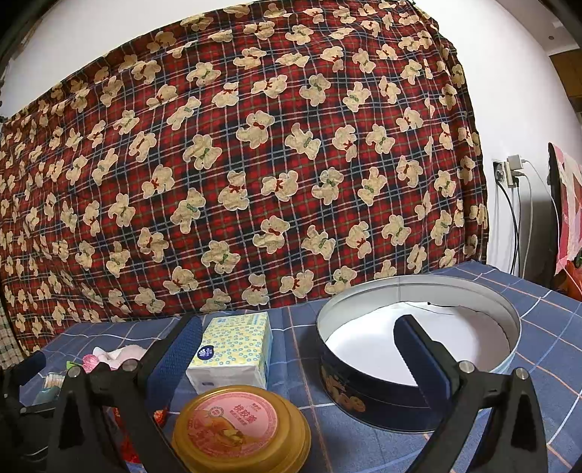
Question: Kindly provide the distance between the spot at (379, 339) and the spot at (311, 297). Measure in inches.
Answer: approximately 8.6 in

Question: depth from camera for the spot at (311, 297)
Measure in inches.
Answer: approximately 19.6 in

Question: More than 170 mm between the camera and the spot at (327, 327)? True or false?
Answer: true

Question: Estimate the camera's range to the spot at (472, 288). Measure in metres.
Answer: approximately 0.273 m

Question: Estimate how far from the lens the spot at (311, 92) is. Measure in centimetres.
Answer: approximately 41.5 cm

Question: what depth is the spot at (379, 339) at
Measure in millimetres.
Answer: approximately 297 mm

